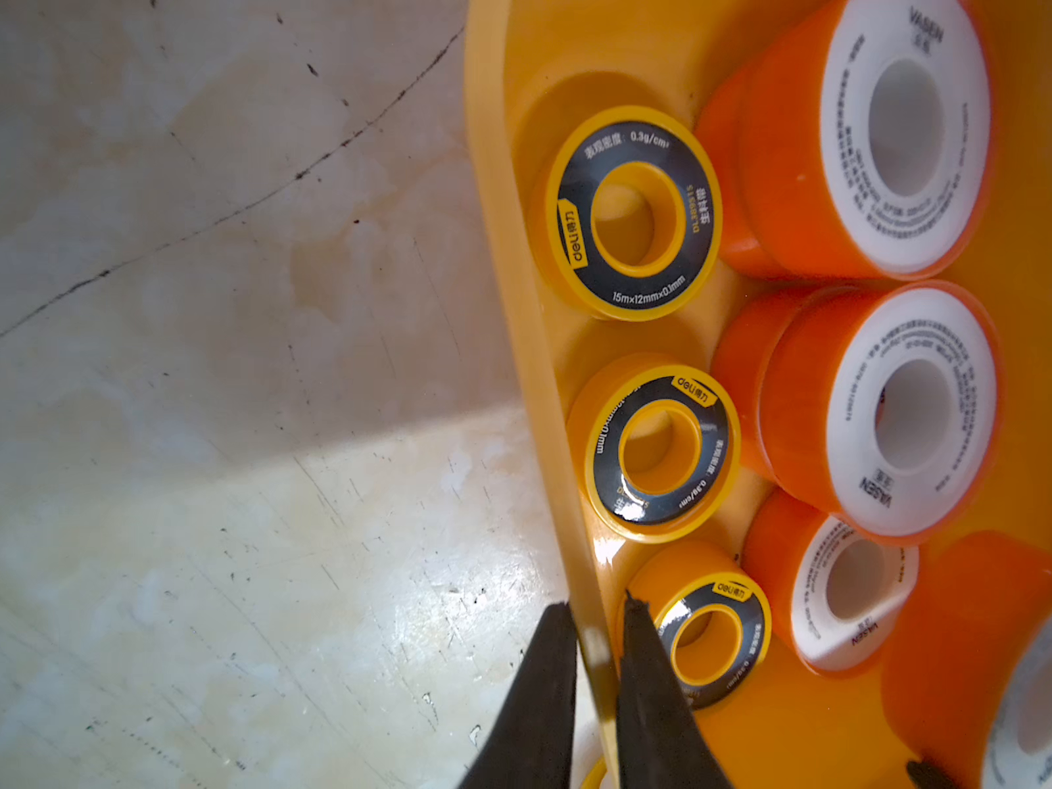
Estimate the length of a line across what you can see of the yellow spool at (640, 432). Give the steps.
Actual size ≈ 5.7 cm
Edge pixels: (589, 381), (716, 507)
Apparent size = √((716 − 589)² + (507 − 381)²) = 179 px
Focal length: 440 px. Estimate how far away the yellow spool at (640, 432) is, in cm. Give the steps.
Distance from the camera = focal length × actual size / apparent size = 440 × 5.7 / 179 = 14.0 cm
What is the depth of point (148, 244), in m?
0.103
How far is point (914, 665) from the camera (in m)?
0.132
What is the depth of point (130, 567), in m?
0.112
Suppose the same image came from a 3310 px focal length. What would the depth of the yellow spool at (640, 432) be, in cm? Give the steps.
Distance from the camera = focal length × actual size / apparent size = 3310 × 5.7 / 179 = 105.4 cm
